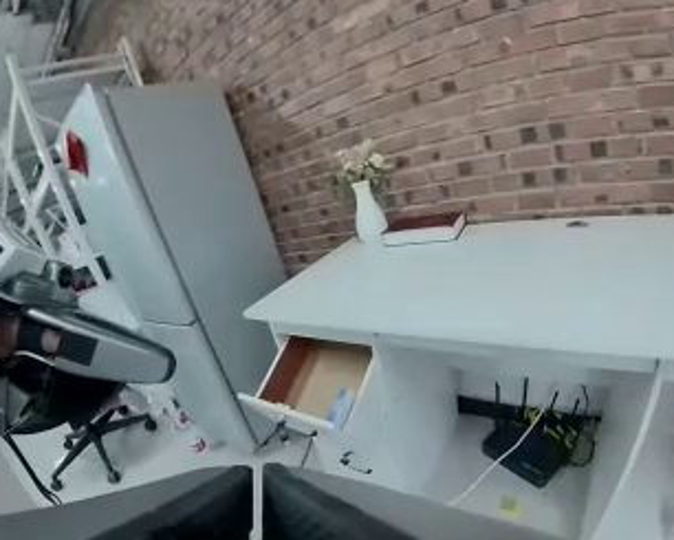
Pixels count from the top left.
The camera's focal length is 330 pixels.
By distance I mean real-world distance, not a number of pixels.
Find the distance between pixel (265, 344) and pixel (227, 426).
about 42 centimeters
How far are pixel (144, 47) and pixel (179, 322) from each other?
about 162 centimeters
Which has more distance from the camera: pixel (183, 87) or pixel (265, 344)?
pixel (265, 344)
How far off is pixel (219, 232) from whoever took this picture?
about 128 centimeters
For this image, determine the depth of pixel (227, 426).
about 137 centimeters
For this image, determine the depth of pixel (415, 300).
about 73 centimeters
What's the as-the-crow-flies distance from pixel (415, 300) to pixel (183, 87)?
about 119 centimeters
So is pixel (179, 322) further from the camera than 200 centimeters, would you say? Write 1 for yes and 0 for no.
0
